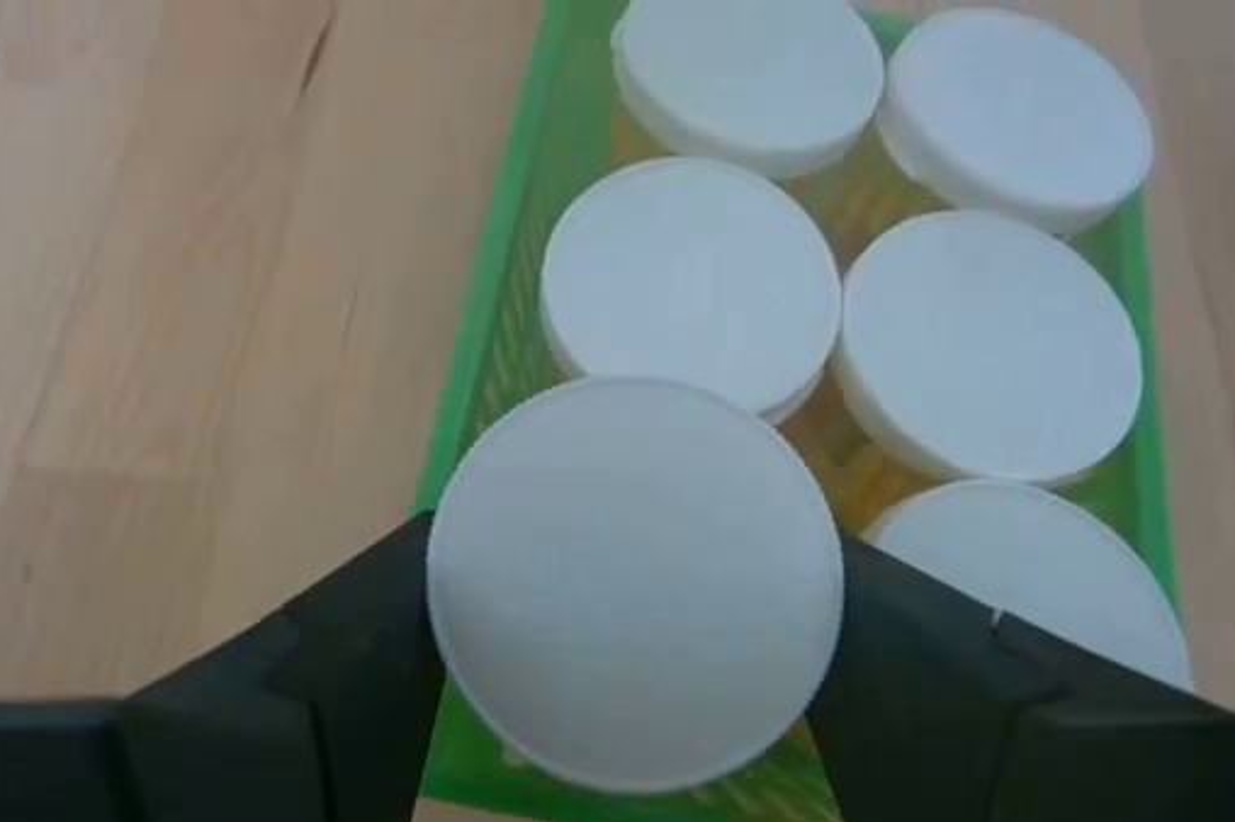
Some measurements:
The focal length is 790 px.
**Question:** check: width of the white cap near 638,584 < 70 millimeters?
**Answer:** yes

